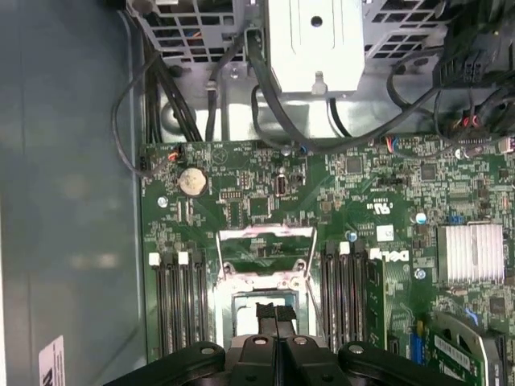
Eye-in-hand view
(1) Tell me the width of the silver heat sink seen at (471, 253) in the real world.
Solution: 51 mm
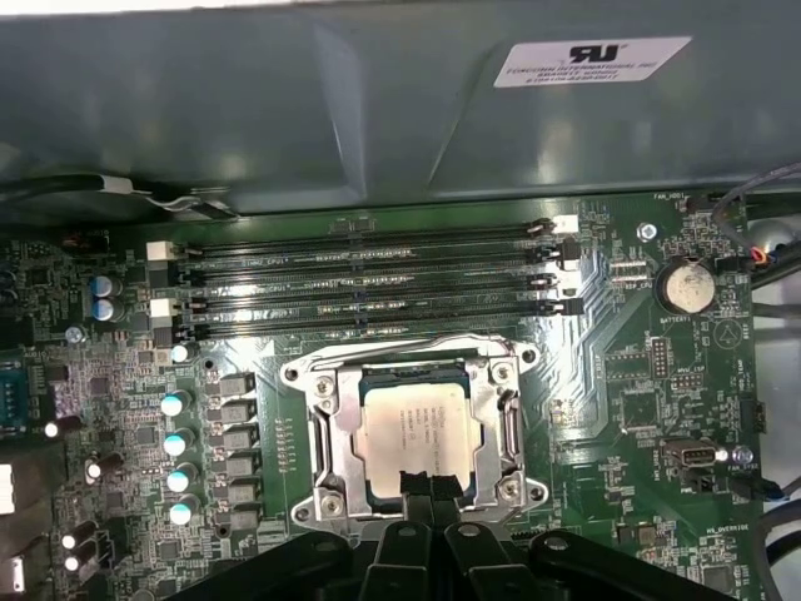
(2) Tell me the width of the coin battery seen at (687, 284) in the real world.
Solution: 23 mm
